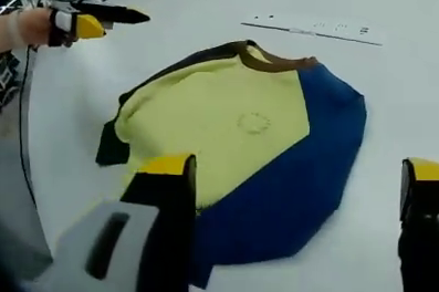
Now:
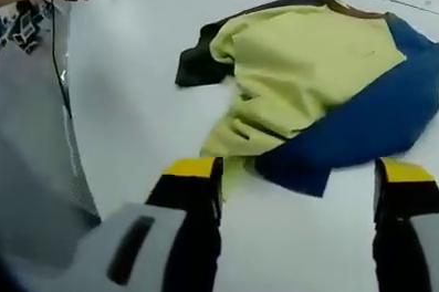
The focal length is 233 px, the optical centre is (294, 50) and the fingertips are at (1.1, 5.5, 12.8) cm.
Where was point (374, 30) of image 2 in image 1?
[282, 88]
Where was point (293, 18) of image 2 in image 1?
[200, 79]
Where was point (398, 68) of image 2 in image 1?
[298, 145]
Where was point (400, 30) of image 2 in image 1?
[316, 83]
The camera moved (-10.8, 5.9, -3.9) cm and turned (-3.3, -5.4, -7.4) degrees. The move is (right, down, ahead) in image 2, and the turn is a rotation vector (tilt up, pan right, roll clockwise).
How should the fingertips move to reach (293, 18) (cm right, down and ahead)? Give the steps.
In image 1: (200, 79)
Lens distortion: too large to triangulate
Depth by eye ≈ 34.4 cm
Right of the camera = (x - centre x) * depth / focal length = (293 - 294) * 34.4 / 233 = -0.1 cm
Down from the camera = (y - centre y) * depth / focal length = (18 - 50) * 34.4 / 233 = -4.7 cm
Offset = (right, down, depth) - fingertips = (-0.1, -4.7, 34.4) - (1.1, 5.5, 12.8) = (-1.2, -10.2, 21.6) cm
Between the fingers? no
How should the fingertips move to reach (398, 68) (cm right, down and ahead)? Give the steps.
In image 1: (298, 145)
Lens distortion: too large to triangulate
Depth by eye ≈ 23.6 cm
Right of the camera ≈ 11.4 cm
Down from the camera ≈ 1.9 cm
Offset = (right, down, depth) - fingertips = (11.4, 1.9, 23.6) - (1.1, 5.5, 12.8) = (10.3, -3.6, 10.8) cm
Between the fingers? no
